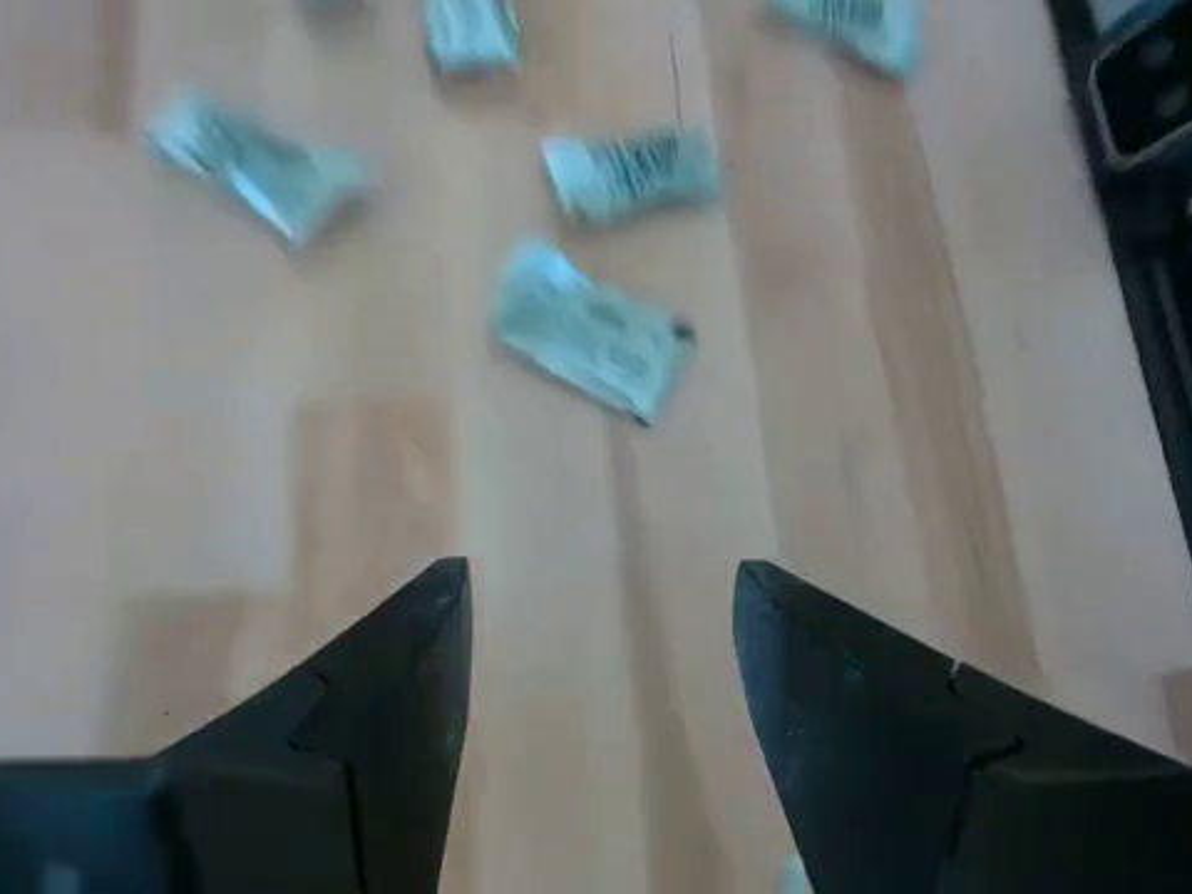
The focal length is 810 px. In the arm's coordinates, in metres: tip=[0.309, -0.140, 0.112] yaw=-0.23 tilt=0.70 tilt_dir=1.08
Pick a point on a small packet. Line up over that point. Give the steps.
Small packet: pixel (607, 343)
Going straight down, the gripper lands at: (489, 653)
Error right in the picture: about 0.030 m
Error up in the picture: about 0.085 m
Picture right, in the arm's axes = (cos(yaw), sin(yaw)) = (cos(-0.23), sin(-0.23)) = (0.974, -0.228)
Picture up, in the arm's axes = (-sin(yaw), cos(yaw)) = (0.228, 0.974)
Move = error right * picture right + error up * picture up = 0.030 * (0.974, -0.228) + 0.085 * (0.228, 0.974) = (0.049, 0.076) m
Goal = tip + move = (0.309, -0.140) + (0.049, 0.076) = (0.358, -0.064) m
Distance to move = sqrt(0.049^2 + 0.076^2) = 0.090 m
Lined up to begin with (within 0.02 m)? 0.090 >= 0.02, so no
